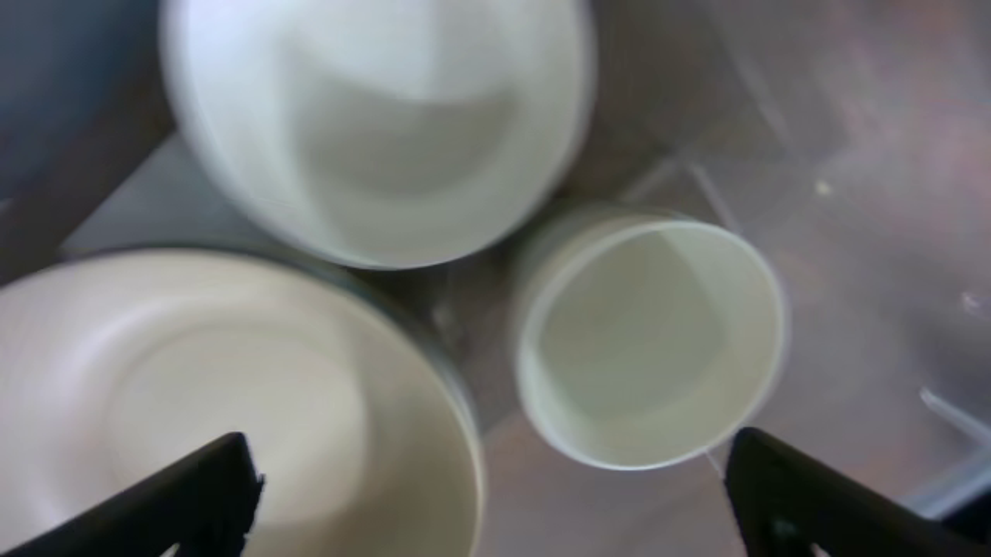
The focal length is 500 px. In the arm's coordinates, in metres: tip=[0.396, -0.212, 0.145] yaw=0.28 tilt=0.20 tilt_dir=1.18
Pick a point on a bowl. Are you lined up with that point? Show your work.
Bowl: at (380, 126)
Where the gripper would land: (455, 256)
Offset right in the image: about -0.030 m
Offset up in the image: about 0.060 m
Image right, in the arm's axes = (cos(yaw), sin(yaw)) = (cos(0.28), sin(0.28)) = (0.961, 0.276)
Image up, in the arm's axes = (-sin(yaw), cos(yaw)) = (-0.276, 0.961)
Move = offset right * image right + offset up * image up = -0.030 * (0.961, 0.276) + 0.060 * (-0.276, 0.961) = (-0.045, 0.049) m
New position = tip + move = (0.396, -0.212) + (-0.045, 0.049) = (0.351, -0.163) m
Length of the move = sqrt((-0.045)^2 + 0.049^2) = 0.067 m
Lined up (within 0.02 m)? 0.067 >= 0.02, so no
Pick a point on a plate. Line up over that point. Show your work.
Plate: at (203, 404)
Where the gripper would land: (455, 256)
Offset right in the image: about -0.111 m
Offset up in the image: about -0.057 m
Image right, in the arm's axes = (cos(yaw), sin(yaw)) = (cos(0.28), sin(0.28)) = (0.961, 0.276)
Image up, in the arm's axes = (-sin(yaw), cos(yaw)) = (-0.276, 0.961)
Move = offset right * image right + offset up * image up = -0.111 * (0.961, 0.276) + (-0.057) * (-0.276, 0.961) = (-0.091, -0.085) m
New position = tip + move = (0.396, -0.212) + (-0.091, -0.085) = (0.305, -0.297) m
Length of the move = sqrt((-0.091)^2 + (-0.085)^2) = 0.125 m
Lined up before the move (within 0.02 m)? 0.125 >= 0.02, so no
